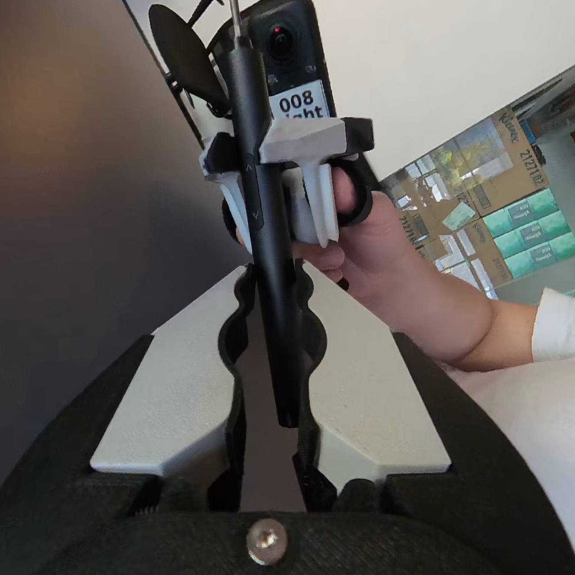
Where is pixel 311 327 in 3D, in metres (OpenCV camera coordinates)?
(0.007, 0.012, 0.102)

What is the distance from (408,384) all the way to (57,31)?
0.850 ft

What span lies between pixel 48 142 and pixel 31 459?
0.15m

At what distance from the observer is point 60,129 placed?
0.558 feet

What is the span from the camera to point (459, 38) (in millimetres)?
1924

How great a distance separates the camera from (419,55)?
6.577 feet

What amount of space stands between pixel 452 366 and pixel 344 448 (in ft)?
1.25

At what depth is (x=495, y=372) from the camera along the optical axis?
0.33 meters

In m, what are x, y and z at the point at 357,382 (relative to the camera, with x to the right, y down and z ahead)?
(0.016, 0.022, 0.080)

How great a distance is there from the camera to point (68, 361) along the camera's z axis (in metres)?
0.12

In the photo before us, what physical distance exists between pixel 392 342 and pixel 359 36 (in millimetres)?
2475

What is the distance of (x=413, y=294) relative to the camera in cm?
30.7

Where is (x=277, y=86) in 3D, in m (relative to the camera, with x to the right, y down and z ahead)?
(-0.007, -0.137, 0.245)

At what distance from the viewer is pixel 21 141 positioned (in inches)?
5.89

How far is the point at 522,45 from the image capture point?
6.103 ft

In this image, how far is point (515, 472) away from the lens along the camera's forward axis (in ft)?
0.20
